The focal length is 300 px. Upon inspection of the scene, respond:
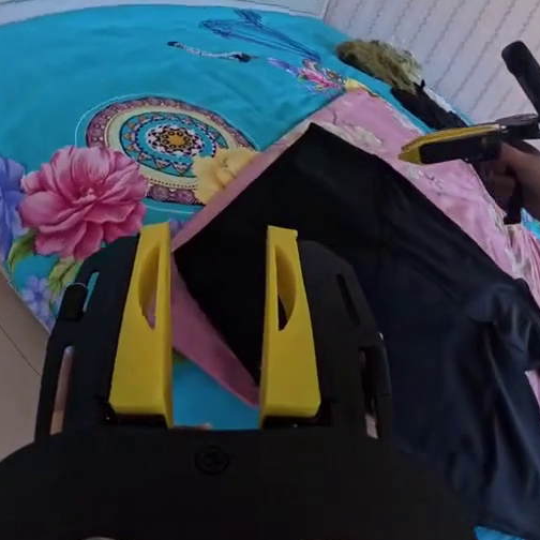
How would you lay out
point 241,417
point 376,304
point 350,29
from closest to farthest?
point 241,417
point 376,304
point 350,29

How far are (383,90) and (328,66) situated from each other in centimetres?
22.0

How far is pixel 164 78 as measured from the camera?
0.354 metres

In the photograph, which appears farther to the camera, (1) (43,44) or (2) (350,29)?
(2) (350,29)

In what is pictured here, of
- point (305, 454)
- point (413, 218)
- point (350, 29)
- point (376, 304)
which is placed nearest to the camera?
point (305, 454)

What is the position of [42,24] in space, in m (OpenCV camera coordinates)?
(-0.362, -0.394, 0.285)

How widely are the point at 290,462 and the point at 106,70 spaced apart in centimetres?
45.1

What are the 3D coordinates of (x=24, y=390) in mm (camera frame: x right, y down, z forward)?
(-527, 295, 503)

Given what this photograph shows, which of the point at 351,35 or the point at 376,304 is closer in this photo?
the point at 376,304

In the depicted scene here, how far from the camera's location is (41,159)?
21.2cm

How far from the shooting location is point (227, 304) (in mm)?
211

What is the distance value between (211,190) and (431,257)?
256mm

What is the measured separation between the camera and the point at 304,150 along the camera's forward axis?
1.122ft

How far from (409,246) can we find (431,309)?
0.074m

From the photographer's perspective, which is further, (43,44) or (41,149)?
(43,44)

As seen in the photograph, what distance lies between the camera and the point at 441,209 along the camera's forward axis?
462 millimetres

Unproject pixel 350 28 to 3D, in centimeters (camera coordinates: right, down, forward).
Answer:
(56.0, -143.2, 144.0)

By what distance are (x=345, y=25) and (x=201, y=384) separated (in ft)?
6.734

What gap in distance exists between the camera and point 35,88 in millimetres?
236

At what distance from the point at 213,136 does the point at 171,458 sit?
12.95 inches

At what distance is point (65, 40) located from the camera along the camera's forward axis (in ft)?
0.972

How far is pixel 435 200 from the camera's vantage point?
46.7cm

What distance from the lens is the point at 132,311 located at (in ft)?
0.257
